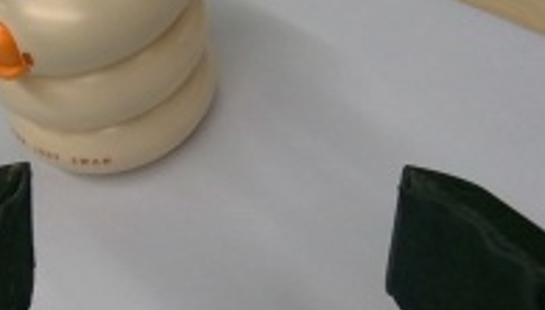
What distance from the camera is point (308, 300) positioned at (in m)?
0.240

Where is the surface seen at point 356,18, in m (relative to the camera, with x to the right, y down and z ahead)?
(0.042, -0.072, 0.333)

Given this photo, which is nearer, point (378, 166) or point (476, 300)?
point (476, 300)

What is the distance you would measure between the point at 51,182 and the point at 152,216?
5.4 centimetres

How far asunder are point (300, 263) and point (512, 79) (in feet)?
0.446

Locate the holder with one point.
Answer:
(102, 62)

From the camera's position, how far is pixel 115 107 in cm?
23.3

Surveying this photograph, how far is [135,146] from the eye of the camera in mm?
257

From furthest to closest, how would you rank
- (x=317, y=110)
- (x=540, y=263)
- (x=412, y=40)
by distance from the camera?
(x=412, y=40)
(x=317, y=110)
(x=540, y=263)

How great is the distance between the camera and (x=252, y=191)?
0.269m

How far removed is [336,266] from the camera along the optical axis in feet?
0.816

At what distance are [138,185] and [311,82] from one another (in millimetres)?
99

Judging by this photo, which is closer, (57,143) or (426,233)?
(426,233)

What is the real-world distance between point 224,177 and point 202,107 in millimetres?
33

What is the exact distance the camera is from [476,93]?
299 millimetres

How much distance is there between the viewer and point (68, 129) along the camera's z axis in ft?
0.795

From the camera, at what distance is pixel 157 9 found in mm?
216

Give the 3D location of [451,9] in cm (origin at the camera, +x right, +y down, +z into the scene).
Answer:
(8.9, -7.5, 33.5)
